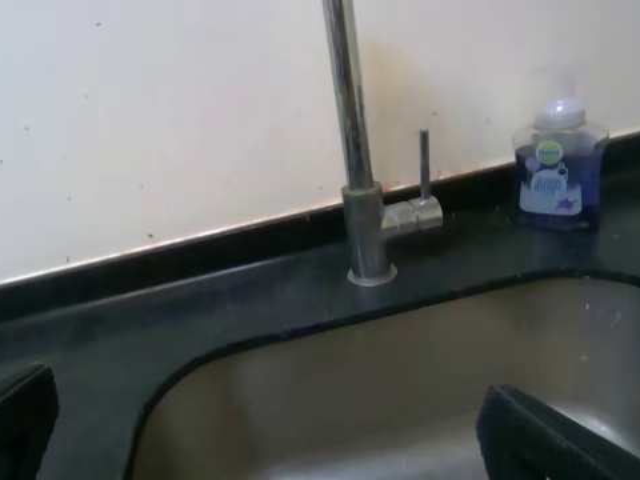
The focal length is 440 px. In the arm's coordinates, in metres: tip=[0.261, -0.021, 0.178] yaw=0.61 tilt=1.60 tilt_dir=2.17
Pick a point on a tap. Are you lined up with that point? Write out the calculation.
Tap: pixel (356, 134)
Where the gripper would land if lowered vertically: below the picture
Offset right in the picture ≈ 0.064 m
Offset up in the picture ≈ 0.282 m
Picture right, in the arm's axes = (cos(yaw), sin(yaw)) = (cos(0.61), sin(0.61)) = (0.820, 0.573)
Picture up, in the arm's axes = (-sin(yaw), cos(yaw)) = (-0.573, 0.820)
Move = offset right × picture right + offset up × picture up = 0.064 × (0.820, 0.573) + 0.282 × (-0.573, 0.820) = (-0.109, 0.268) m
Target = tip + move = (0.261, -0.021) + (-0.109, 0.268) = (0.152, 0.247) m
Distance to move = √((-0.109)² + 0.268²) = 0.289 m
Lined up (within 0.02 m)? 0.289 ≥ 0.02, so no
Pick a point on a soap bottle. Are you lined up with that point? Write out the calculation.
Soap bottle: pixel (562, 166)
Where the gripper would land if lowered vertically: below the picture
Offset right in the picture ≈ 0.243 m
Offset up in the picture ≈ 0.312 m
Picture right, in the arm's axes = (cos(yaw), sin(yaw)) = (cos(0.61), sin(0.61)) = (0.820, 0.573)
Picture up, in the arm's axes = (-sin(yaw), cos(yaw)) = (-0.573, 0.820)
Move = offset right × picture right + offset up × picture up = 0.243 × (0.820, 0.573) + 0.312 × (-0.573, 0.820) = (0.020, 0.395) m
Target = tip + move = (0.261, -0.021) + (0.020, 0.395) = (0.281, 0.374) m
Distance to move = √(0.020² + 0.395²) = 0.396 m
Lined up (within 0.02 m)? 0.396 ≥ 0.02, so no
